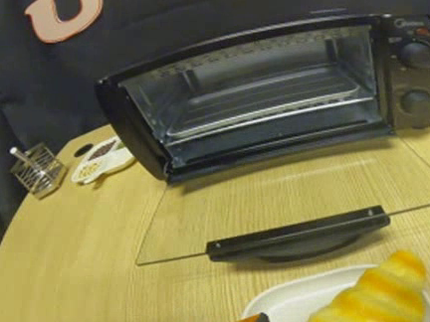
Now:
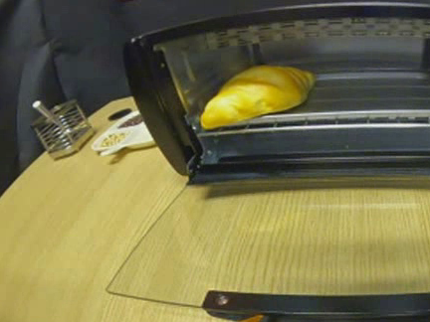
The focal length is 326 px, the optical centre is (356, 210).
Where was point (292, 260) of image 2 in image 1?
[259, 219]
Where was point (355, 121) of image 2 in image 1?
[281, 113]
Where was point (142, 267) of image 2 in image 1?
[149, 253]
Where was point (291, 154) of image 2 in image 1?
[239, 147]
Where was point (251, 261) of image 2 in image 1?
[230, 227]
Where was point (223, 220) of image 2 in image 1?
[201, 206]
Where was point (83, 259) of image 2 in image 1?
[97, 264]
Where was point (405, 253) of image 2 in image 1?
[339, 198]
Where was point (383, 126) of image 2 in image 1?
[302, 112]
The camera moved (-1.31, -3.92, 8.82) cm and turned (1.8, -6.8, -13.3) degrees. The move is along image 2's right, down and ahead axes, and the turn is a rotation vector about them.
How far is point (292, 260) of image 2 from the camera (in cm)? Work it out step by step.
Same point in image 1: (259, 219)
Lens distortion: too large to triangulate
Depth ≈ 22.8 cm
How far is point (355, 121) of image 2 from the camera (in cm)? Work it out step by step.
Same point in image 1: (281, 113)
Lens distortion: too large to triangulate
Depth ≈ 26.1 cm
